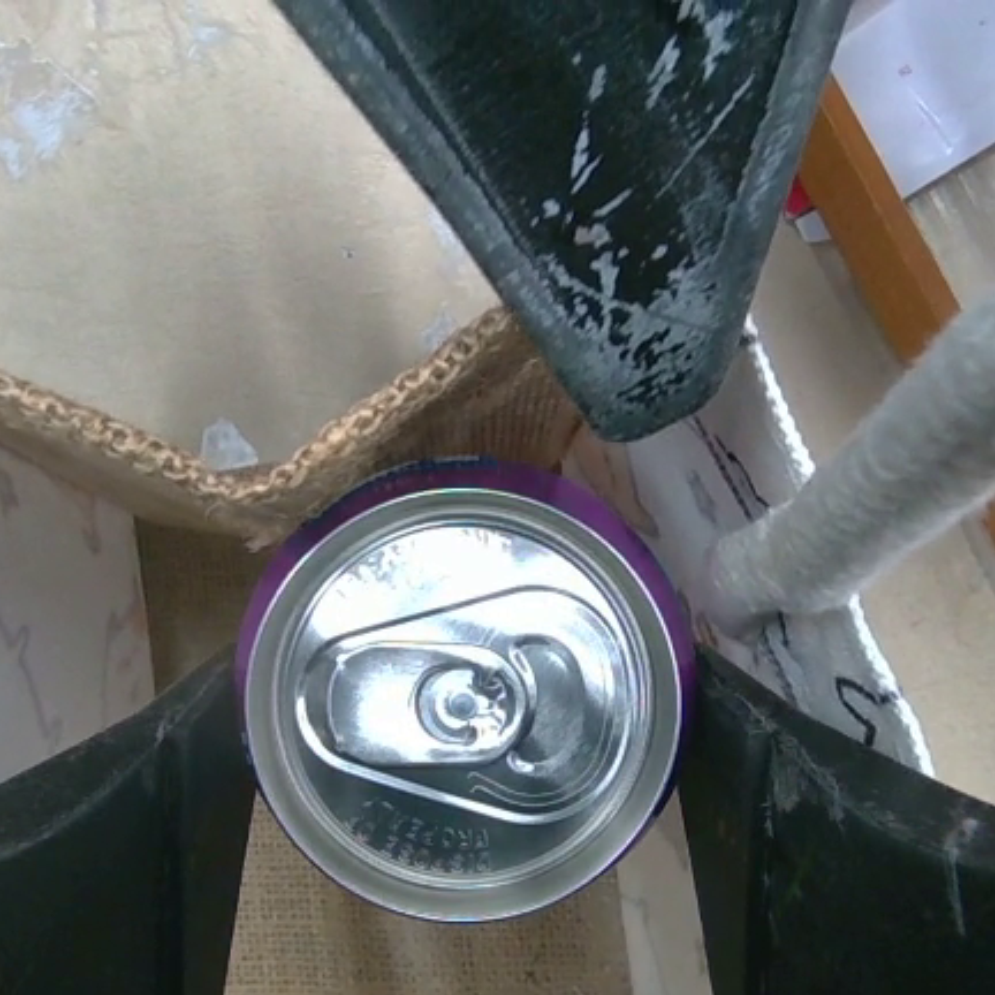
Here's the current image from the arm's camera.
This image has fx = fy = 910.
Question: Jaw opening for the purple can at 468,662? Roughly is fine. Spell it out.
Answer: fifty-five millimetres

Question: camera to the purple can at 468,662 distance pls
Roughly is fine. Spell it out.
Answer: one hundred eleven millimetres

